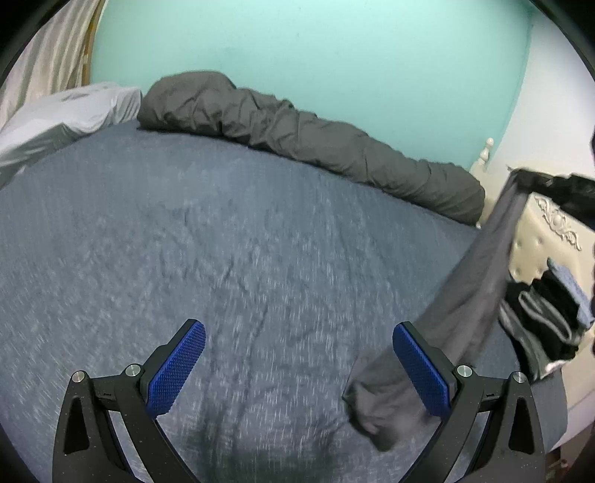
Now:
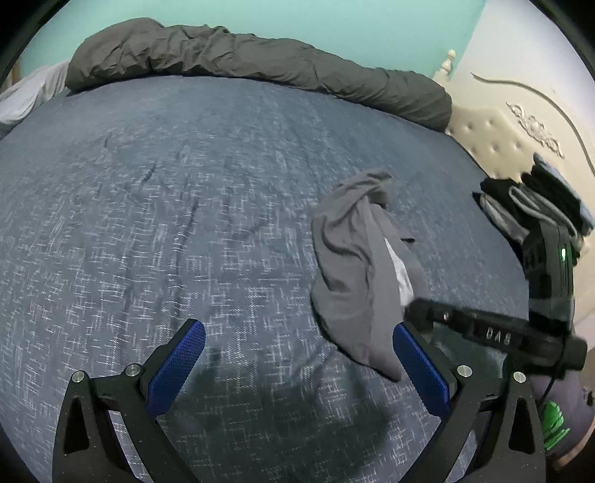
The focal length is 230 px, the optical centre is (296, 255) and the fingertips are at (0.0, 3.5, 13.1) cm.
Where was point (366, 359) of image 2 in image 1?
[373, 427]
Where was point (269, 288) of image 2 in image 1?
[310, 377]
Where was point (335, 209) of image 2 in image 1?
[365, 325]
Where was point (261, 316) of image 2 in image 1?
[302, 395]
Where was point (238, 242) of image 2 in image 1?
[293, 343]
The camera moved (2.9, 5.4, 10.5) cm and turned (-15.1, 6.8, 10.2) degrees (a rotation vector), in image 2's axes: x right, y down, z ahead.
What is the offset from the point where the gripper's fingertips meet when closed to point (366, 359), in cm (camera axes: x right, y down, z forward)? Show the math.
In image 1: (373, 427)
Lens distortion: too large to triangulate
Estimated depth ~ 16.9 cm
Right of the camera ~ 5.7 cm
Down from the camera ~ 8.6 cm
From the fingertips = (right, down, depth) - fingertips = (5.7, 8.6, 16.9) - (0.0, 3.5, 13.1) = (5.7, 5.1, 3.8) cm
Between the fingers? no
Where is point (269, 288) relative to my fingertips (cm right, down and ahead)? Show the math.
In image 1: (310, 377)
Lens distortion: too large to triangulate
Estimated depth ~ 19.1 cm
Right of the camera = (x - centre x) * depth / focal length = (269 - 296) * 19.1 / 230 = -2.2 cm
Down from the camera = (y - centre y) * depth / focal length = (288 - 255) * 19.1 / 230 = 2.7 cm
From the fingertips = (right, down, depth) - fingertips = (-2.2, 2.7, 19.1) - (0.0, 3.5, 13.1) = (-2.2, -0.8, 6.0) cm
Between the fingers? no
